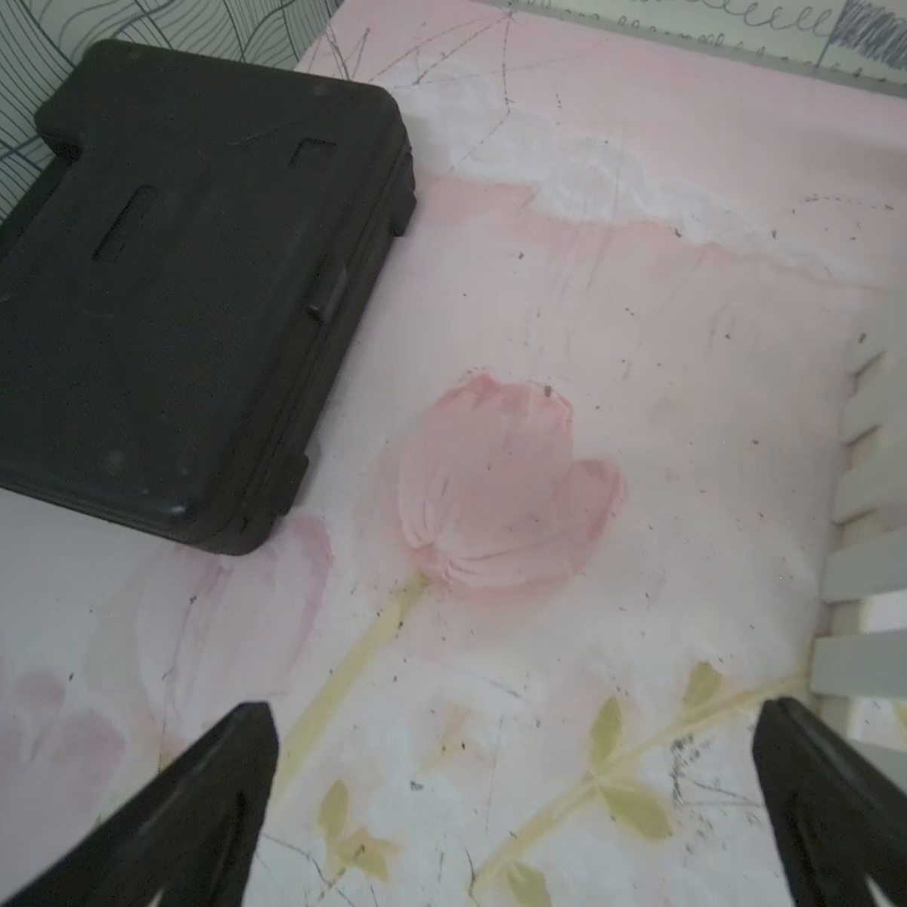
Would the hand remain short of the black case near (114, 376) following a 0.1 m forward move along its axis? Return JSON.
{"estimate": true}
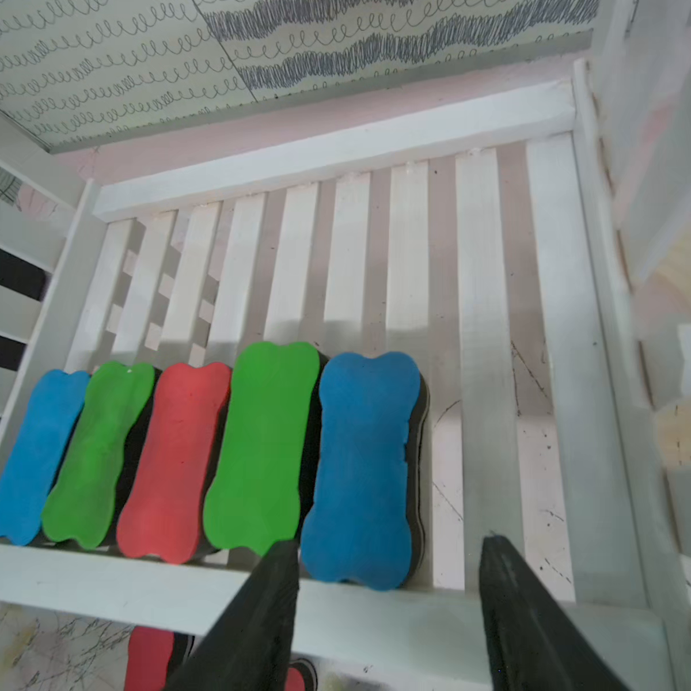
Would the hand remain short of the blue eraser near (12, 514) following a 0.1 m forward move along its axis? Return JSON.
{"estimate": false}
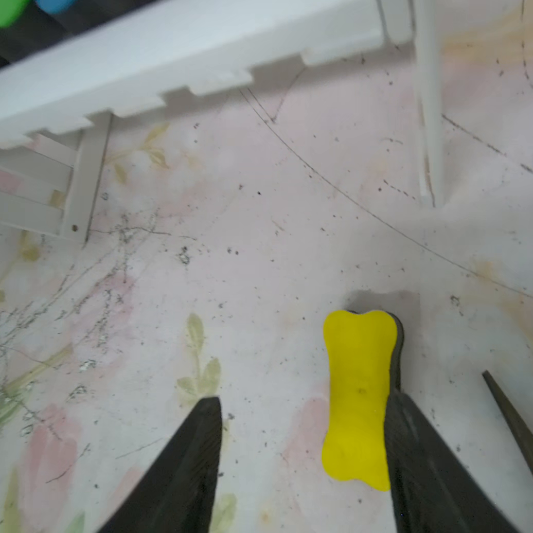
Would the hand remain short of the yellow eraser near (364, 338) following a 0.08 m forward move along its axis? Return JSON.
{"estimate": false}
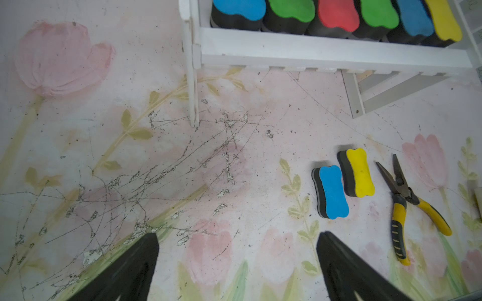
Would the hand remain short of the red-topped eraser near (337, 14) following a 0.074 m forward move along its axis? Return JSON.
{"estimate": true}
